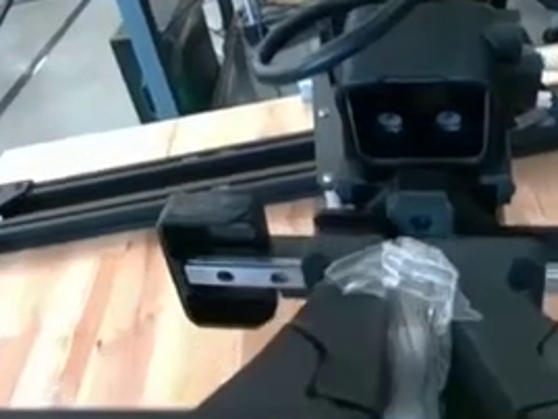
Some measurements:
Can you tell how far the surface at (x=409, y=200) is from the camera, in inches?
8.8in
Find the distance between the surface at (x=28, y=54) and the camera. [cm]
373.6cm
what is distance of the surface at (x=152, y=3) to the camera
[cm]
161.6cm
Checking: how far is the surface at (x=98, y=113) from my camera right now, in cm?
287.9cm
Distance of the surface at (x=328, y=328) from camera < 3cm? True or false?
False
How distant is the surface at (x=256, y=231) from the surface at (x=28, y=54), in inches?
151.8in
